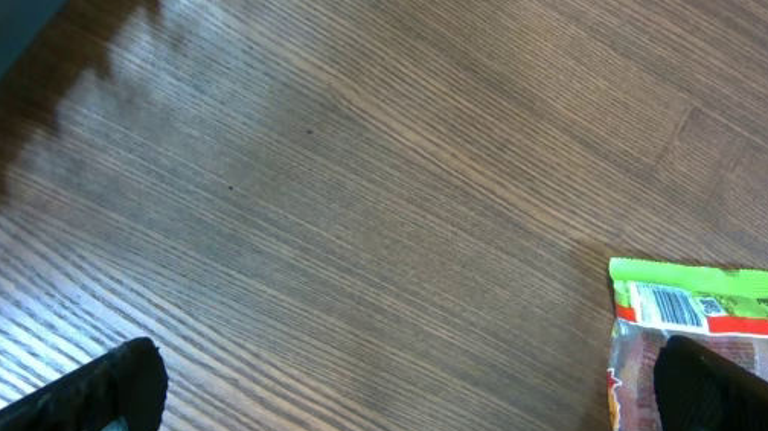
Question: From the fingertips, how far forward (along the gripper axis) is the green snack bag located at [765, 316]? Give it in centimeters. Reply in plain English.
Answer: Counting only the direction the gripper points, the green snack bag located at [765, 316] is ahead of the jaw tips by 13.7 centimeters.

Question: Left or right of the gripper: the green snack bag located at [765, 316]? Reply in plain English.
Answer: In the photo, the green snack bag located at [765, 316] is found to the right of the gripper.

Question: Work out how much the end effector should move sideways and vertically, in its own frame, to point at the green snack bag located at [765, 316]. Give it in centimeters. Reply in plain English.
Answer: The sideways and vertical offset from the gripper's axis to the green snack bag located at [765, 316] is 19.0 centimeters right and 10.4 centimeters down.

